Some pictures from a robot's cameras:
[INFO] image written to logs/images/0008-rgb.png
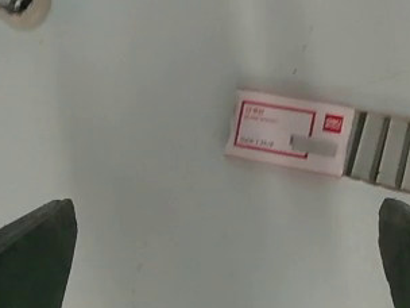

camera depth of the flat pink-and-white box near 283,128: 29.6cm.
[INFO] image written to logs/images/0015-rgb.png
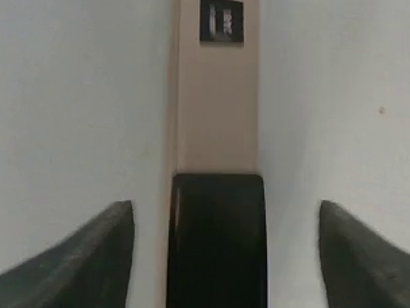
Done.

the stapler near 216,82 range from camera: 15.6cm.
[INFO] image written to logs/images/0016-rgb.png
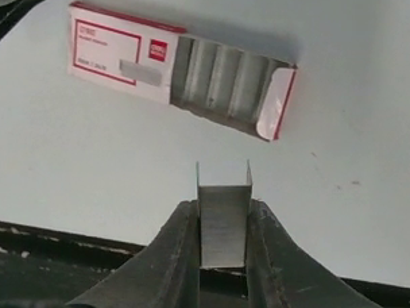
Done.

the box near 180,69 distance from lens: 27.4cm.
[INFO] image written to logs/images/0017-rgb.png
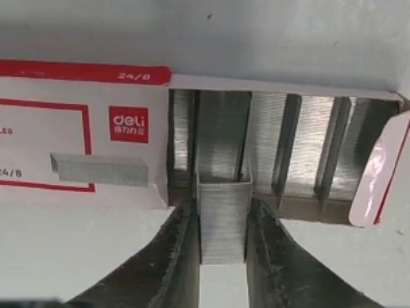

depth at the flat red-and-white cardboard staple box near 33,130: 13.7cm.
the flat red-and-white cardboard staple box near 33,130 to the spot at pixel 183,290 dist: 6.9cm.
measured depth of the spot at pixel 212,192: 14.5cm.
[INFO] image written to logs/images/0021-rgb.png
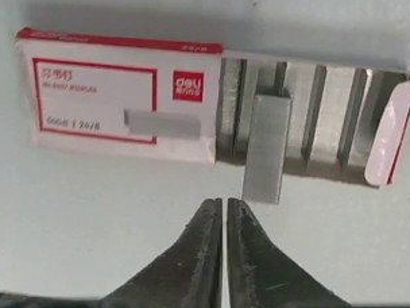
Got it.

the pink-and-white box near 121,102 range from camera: 17.4cm.
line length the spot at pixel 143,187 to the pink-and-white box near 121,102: 4.0cm.
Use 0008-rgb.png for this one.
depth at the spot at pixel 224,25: 32.1cm.
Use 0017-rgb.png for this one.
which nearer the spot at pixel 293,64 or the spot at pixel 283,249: The spot at pixel 283,249.
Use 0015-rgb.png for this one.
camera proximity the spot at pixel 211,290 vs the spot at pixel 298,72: The spot at pixel 211,290.
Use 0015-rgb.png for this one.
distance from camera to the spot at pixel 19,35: 19.3cm.
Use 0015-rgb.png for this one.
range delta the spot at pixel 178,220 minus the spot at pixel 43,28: -5.3cm.
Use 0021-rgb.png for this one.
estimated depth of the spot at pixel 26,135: 20.0cm.
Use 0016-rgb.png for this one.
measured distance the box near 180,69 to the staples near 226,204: 14.4cm.
